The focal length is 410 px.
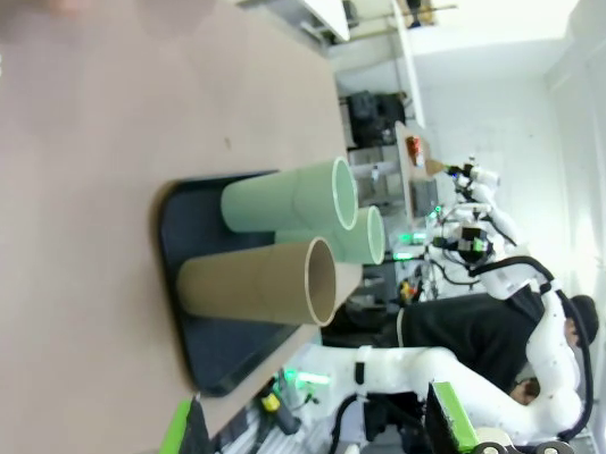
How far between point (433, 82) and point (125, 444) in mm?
4803

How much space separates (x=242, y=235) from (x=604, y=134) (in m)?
3.813

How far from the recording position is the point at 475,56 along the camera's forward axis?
3.599m

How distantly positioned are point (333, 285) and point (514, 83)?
4.896m

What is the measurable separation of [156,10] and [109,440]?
1.559 ft

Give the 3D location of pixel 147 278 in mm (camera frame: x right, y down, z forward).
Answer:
(-157, 51, 397)

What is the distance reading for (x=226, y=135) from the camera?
56.1 cm

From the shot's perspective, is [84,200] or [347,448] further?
[347,448]

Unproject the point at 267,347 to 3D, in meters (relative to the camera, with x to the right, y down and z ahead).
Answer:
(-0.051, 0.178, 0.594)

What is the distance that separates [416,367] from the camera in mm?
887

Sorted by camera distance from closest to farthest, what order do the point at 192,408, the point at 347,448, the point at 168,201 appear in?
the point at 192,408, the point at 168,201, the point at 347,448

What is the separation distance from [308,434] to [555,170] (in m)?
4.497

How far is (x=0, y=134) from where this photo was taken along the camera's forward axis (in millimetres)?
255

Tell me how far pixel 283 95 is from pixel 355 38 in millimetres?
3465

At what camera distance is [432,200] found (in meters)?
2.412

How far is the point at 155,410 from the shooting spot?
0.379 metres

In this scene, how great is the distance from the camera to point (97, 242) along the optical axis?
1.123 feet

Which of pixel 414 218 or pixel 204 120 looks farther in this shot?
pixel 414 218

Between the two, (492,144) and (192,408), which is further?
(492,144)

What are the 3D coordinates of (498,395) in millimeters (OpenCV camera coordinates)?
(449, 376, 820)

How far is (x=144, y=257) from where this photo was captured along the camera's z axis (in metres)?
0.398

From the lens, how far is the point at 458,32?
340.0cm

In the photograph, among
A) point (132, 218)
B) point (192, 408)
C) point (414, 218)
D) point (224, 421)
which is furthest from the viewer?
point (414, 218)
